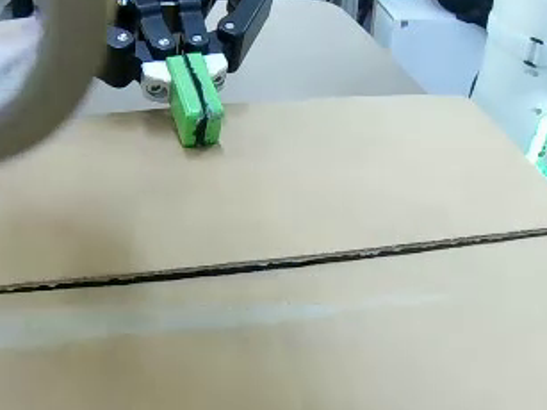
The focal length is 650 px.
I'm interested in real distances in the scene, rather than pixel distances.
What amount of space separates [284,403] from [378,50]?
54.9 centimetres

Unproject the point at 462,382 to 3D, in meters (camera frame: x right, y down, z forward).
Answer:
(0.060, 0.054, 0.191)

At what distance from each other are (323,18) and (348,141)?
1.577 ft

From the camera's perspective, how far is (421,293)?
22.2 centimetres

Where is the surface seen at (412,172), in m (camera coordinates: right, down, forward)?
(0.061, -0.015, 0.282)

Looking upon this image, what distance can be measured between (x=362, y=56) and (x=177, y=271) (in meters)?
0.483

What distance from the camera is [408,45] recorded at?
6.610 feet

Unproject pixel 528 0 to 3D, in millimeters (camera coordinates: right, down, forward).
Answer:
(279, -227, 648)

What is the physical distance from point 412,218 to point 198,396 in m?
0.119

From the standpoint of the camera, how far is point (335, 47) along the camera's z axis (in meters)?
0.669

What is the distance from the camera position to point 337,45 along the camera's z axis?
67.4 cm

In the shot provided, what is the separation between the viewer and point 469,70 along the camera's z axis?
2.056 m

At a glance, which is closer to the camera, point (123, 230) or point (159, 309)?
point (159, 309)

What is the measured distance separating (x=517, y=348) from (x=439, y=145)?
4.92 inches

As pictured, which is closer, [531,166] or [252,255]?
[252,255]

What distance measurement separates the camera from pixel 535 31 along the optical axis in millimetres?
657

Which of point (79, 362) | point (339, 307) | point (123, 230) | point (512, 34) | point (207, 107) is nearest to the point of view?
point (79, 362)

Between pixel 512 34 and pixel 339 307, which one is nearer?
pixel 339 307

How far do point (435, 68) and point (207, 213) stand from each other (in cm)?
194.4

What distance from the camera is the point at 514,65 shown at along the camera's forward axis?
68.8cm

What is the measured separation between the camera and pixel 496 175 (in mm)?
286

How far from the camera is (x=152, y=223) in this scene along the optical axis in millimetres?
242

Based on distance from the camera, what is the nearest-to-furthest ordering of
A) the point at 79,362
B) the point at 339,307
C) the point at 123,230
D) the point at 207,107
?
the point at 79,362
the point at 339,307
the point at 123,230
the point at 207,107
